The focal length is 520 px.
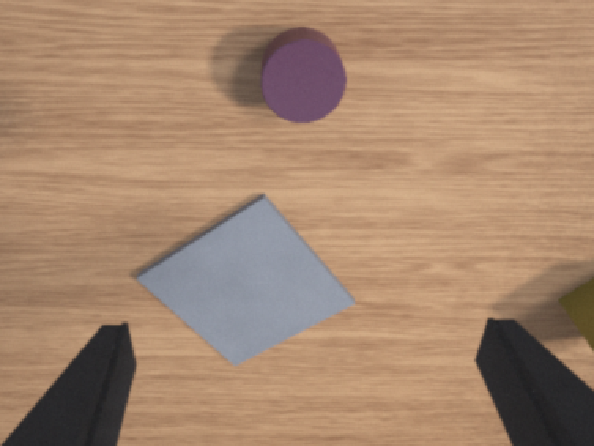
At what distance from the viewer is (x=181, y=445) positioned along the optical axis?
0.380 meters

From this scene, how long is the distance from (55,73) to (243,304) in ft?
0.510

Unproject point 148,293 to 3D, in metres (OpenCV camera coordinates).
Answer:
(-0.086, 0.041, 0.299)

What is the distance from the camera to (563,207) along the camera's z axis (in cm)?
27.9

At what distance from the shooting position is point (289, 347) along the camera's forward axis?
0.328 metres

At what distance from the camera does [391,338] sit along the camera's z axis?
12.89 inches

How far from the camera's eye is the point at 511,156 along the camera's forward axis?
261 mm

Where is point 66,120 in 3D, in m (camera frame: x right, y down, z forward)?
(-0.108, -0.048, 0.238)

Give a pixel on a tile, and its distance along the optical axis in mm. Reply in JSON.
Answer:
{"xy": [248, 282], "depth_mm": 291}

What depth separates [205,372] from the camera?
338 millimetres

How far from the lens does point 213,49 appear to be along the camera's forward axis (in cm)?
22.4

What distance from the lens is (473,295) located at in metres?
0.311

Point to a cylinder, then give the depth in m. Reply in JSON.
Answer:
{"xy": [303, 76], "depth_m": 0.211}
